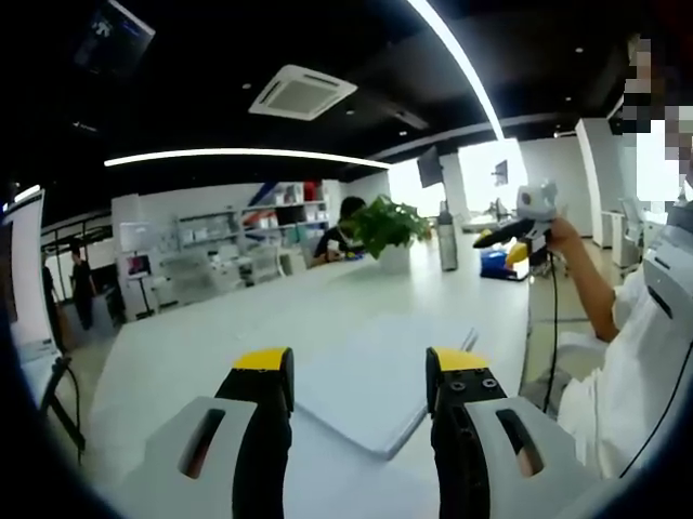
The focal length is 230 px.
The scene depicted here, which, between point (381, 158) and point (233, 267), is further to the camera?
point (381, 158)

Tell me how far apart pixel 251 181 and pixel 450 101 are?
16.000ft

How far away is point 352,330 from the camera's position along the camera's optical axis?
50.9cm

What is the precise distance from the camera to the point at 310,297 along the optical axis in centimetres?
82.5

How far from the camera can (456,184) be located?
4948mm

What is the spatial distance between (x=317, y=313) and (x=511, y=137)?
5817mm

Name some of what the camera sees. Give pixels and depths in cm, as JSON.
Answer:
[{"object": "potted plant", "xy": [388, 233], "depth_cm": 90.9}, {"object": "tall grey bottle", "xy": [447, 238], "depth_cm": 84.5}, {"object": "long white table", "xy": [195, 346], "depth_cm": 46.3}]

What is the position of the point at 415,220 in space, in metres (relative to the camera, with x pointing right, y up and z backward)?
(0.237, 0.138, -0.911)

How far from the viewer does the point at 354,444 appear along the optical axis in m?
0.191

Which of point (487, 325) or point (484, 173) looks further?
point (484, 173)

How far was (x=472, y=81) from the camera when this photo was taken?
8.024ft

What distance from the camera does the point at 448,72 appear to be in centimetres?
236.7

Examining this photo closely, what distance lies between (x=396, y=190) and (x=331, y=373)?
19.794 feet

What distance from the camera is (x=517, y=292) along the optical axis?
512 millimetres

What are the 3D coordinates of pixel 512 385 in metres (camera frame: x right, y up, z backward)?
(0.212, -0.180, -0.219)

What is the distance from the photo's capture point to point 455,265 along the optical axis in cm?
85.4

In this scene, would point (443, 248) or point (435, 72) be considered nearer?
point (443, 248)

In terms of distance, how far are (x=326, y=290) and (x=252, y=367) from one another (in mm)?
819
